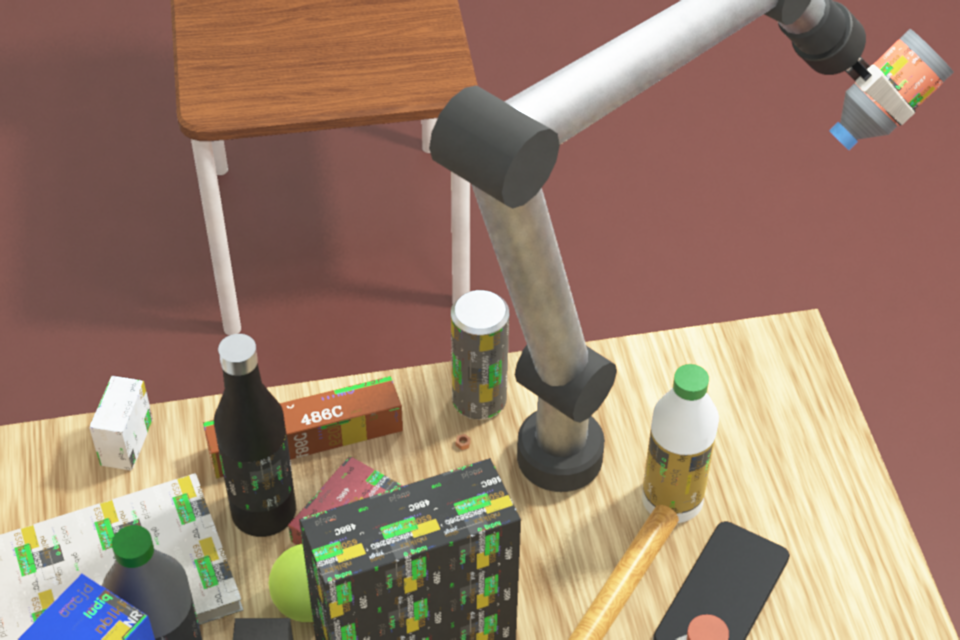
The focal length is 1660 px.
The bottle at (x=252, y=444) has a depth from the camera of 1.40 m.
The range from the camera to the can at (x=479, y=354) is 1.51 m.
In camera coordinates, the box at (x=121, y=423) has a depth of 1.51 m.
